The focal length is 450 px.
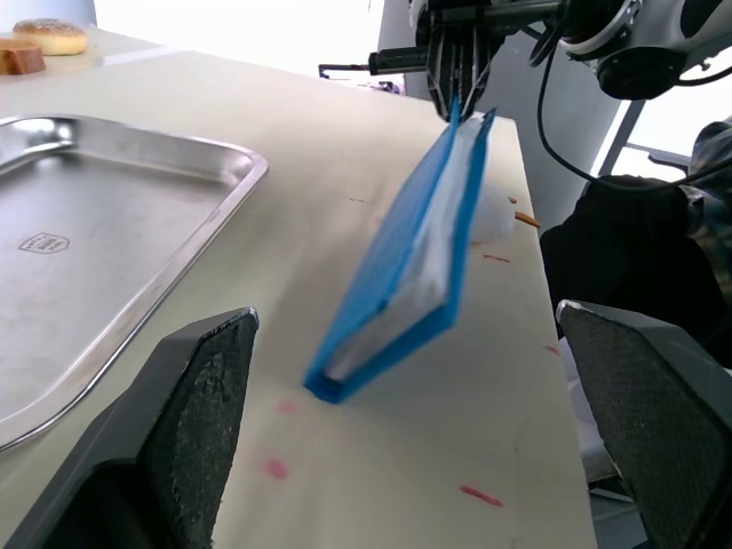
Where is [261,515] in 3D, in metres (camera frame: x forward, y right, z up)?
(0.162, -0.037, -0.087)

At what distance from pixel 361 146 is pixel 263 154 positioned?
0.116 meters

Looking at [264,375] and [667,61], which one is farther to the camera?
[667,61]

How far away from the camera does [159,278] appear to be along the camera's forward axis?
0.800ft

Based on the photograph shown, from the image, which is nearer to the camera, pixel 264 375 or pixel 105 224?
pixel 264 375

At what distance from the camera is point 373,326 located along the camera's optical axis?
0.167m

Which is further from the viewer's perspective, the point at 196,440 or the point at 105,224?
the point at 105,224

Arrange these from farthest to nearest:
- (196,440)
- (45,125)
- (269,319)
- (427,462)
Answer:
(45,125)
(269,319)
(427,462)
(196,440)

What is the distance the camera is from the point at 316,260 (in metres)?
0.299

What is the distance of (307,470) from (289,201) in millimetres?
230

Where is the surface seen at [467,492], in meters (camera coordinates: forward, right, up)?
(0.181, 0.041, -0.088)

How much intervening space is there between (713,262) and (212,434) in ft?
3.570

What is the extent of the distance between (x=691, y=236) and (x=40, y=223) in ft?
3.532

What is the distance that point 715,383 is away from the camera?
0.207 feet

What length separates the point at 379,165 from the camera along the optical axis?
0.458m

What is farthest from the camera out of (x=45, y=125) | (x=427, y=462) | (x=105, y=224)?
(x=45, y=125)

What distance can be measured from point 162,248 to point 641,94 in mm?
417

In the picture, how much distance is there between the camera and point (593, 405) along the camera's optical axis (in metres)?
0.087

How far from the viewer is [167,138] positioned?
14.96 inches

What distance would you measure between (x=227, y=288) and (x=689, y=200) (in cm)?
105.8

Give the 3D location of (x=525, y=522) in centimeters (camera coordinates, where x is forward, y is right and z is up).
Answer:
(17.4, 6.3, -9.7)

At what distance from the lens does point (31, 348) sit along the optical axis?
209mm

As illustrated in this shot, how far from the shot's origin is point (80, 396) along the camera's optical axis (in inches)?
7.21
